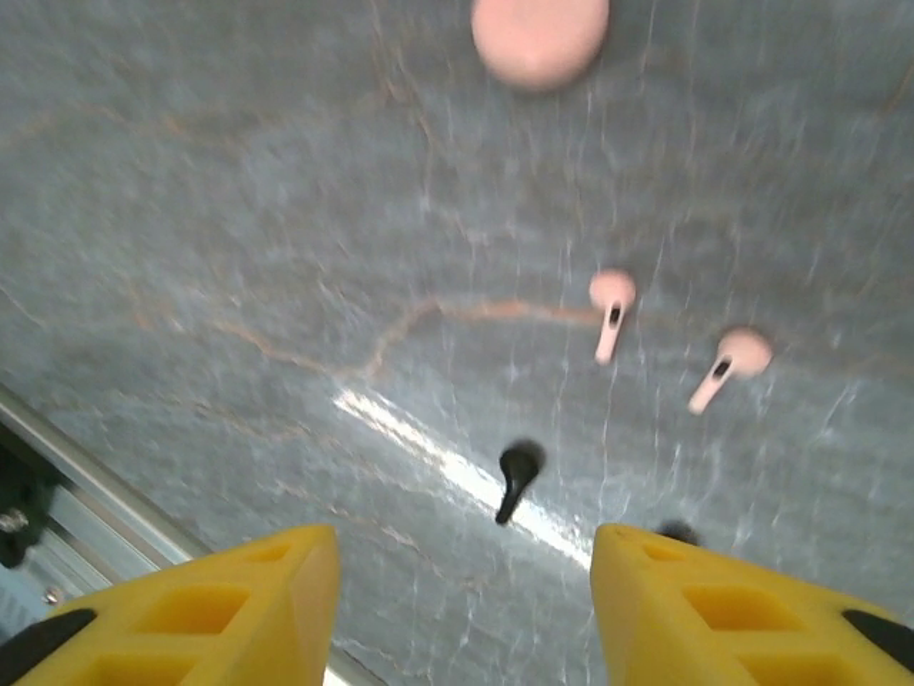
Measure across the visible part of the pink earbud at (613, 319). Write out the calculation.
Real span ≈ 2.9 cm
Opposite edges: (613, 270), (613, 350)
Span in pixels = 350 - 270 = 80 px
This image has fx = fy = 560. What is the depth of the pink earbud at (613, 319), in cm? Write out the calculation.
Distance from the camera = focal length * real span / span in pixels = 560 * 2.9 / 80 = 20.3 cm
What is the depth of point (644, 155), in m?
0.203
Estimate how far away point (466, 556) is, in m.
0.235
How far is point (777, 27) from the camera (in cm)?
18.6
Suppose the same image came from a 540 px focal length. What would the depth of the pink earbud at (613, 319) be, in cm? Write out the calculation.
Distance from the camera = focal length * real span / span in pixels = 540 * 2.9 / 80 = 19.6 cm
